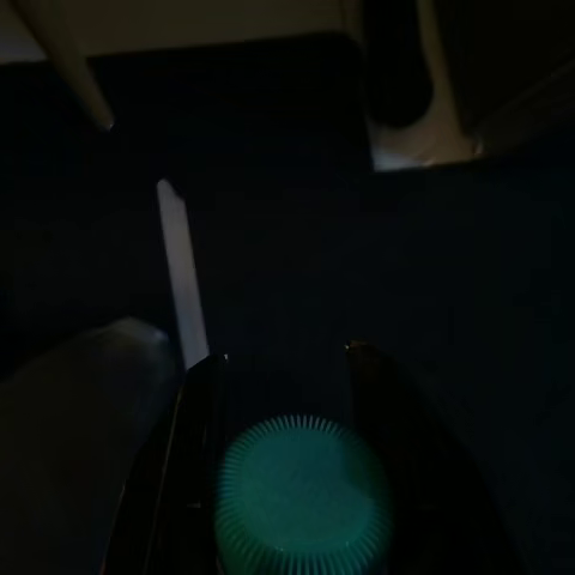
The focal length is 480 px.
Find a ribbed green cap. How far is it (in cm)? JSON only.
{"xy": [304, 500], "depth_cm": 7.3}
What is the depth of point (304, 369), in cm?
62.1
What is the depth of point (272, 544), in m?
0.069
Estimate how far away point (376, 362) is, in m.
0.098
